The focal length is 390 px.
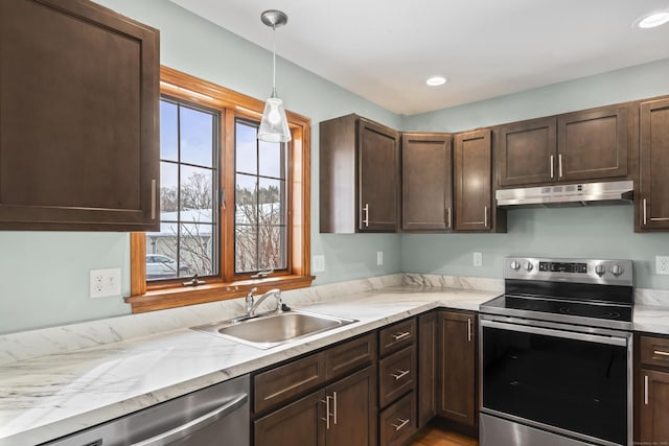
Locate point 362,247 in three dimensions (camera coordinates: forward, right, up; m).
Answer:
(3.13, 0.22, -0.19)

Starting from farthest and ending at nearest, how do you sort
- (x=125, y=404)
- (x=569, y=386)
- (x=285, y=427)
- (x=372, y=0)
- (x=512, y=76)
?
(x=512, y=76)
(x=569, y=386)
(x=372, y=0)
(x=285, y=427)
(x=125, y=404)

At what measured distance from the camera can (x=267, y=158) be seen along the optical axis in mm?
2521

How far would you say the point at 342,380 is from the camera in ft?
6.15

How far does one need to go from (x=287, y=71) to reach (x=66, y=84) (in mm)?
1486

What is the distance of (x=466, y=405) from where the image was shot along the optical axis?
2570mm

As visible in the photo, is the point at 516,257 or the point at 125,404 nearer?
the point at 125,404

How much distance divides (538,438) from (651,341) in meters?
0.82

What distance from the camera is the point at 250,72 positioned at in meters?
2.27

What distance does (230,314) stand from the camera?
208cm

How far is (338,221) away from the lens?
2.63 metres

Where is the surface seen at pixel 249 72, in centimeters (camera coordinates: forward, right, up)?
(226, -50, 88)

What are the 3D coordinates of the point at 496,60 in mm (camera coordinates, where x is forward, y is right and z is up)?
(2492, 1041, 1051)

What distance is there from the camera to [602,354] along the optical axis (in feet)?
6.86

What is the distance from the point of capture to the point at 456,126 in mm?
3365

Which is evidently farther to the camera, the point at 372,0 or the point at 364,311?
the point at 364,311

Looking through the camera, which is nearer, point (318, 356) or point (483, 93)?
point (318, 356)

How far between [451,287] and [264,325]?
5.95 ft

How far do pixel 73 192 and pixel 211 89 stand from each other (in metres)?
1.04

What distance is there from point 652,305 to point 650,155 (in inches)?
37.8

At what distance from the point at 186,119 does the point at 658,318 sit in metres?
2.77

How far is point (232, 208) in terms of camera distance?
87.8 inches

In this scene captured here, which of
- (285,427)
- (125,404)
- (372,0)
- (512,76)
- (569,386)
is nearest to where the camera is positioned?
(125,404)
